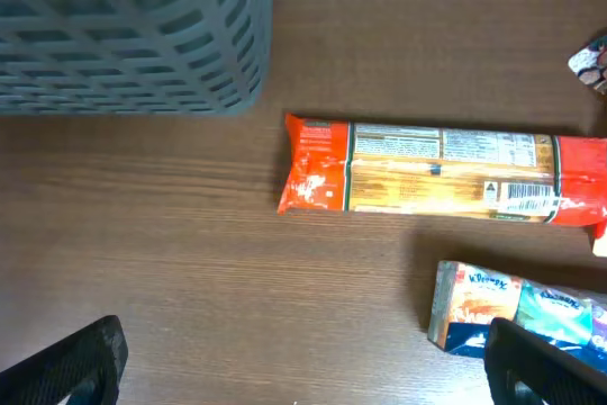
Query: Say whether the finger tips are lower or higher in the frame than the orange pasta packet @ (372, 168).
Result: Lower
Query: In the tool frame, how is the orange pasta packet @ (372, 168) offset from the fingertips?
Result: 5.8 cm to the right / 3.7 cm down / 23.8 cm forward
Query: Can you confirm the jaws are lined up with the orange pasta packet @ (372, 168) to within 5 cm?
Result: No
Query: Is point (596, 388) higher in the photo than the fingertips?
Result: No
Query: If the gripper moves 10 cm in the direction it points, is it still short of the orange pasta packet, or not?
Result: Yes
